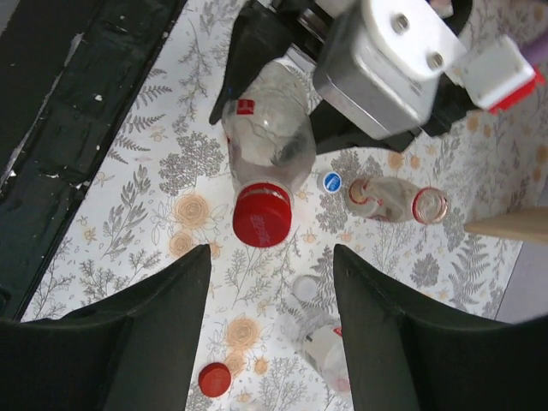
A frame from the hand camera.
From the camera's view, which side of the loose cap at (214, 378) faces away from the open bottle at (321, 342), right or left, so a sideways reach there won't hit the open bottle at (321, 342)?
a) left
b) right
a) left
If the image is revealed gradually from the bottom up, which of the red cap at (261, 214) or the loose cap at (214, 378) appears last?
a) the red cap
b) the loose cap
a) the red cap
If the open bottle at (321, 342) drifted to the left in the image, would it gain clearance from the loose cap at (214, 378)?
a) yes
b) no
b) no
